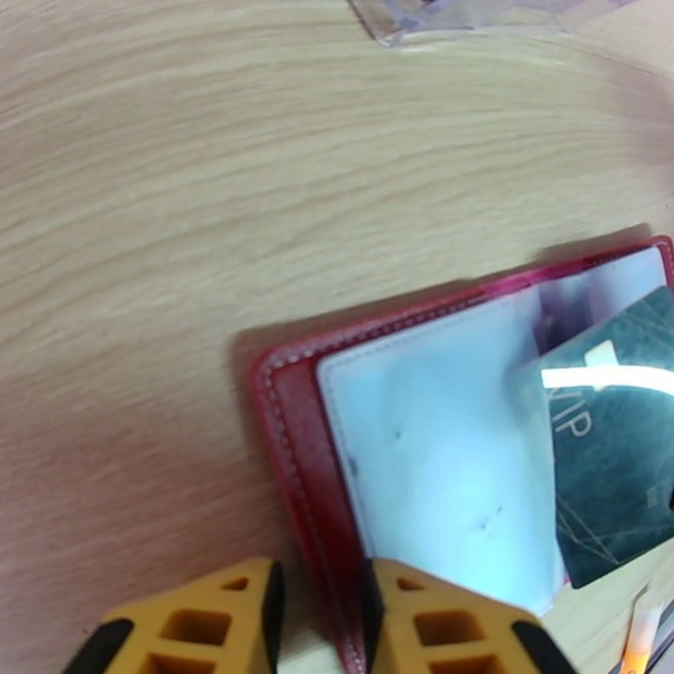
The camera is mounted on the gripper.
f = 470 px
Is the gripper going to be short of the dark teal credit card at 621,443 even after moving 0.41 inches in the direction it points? Yes.
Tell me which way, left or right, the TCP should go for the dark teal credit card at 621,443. Right for the dark teal credit card at 621,443.
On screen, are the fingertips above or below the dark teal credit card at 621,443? The fingertips appear below the dark teal credit card at 621,443 in the frame.
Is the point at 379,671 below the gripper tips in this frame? Yes.
